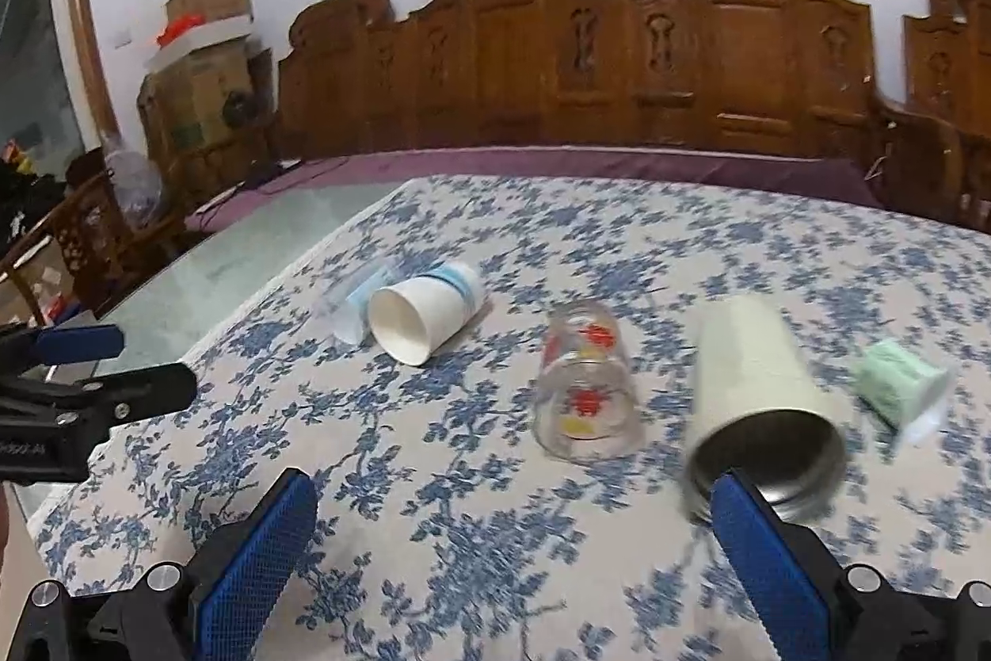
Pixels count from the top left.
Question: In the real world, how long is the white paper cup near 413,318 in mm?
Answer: Around 104 mm.

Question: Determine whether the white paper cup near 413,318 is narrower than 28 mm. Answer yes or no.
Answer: No.

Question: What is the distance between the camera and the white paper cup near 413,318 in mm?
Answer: Around 385 mm.

